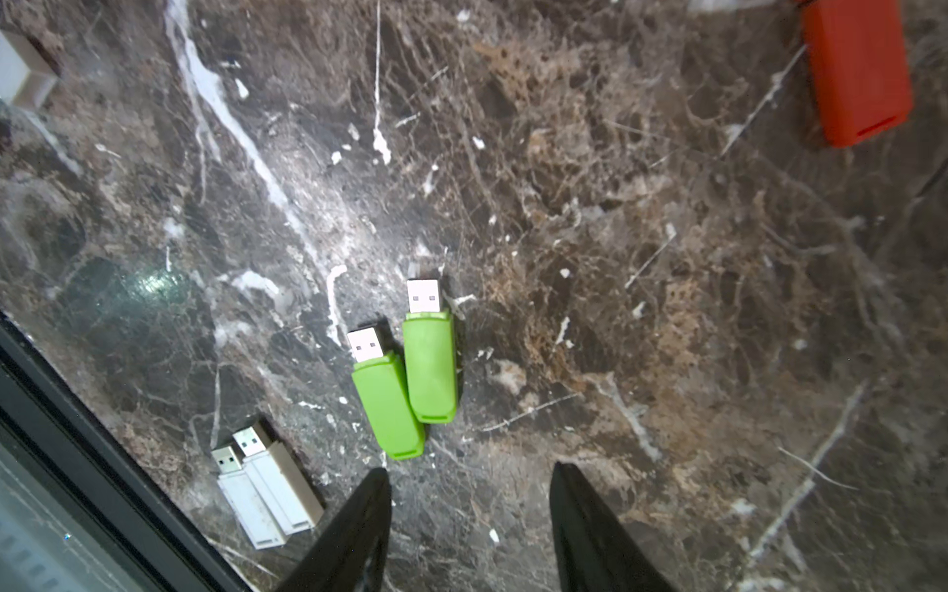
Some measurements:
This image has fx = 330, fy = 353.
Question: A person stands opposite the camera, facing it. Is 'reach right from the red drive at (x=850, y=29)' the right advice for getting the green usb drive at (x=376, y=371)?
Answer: Yes

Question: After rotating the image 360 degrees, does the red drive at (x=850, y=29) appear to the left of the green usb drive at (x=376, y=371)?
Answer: No

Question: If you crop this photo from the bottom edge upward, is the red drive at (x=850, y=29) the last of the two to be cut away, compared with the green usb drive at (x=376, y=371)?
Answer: Yes

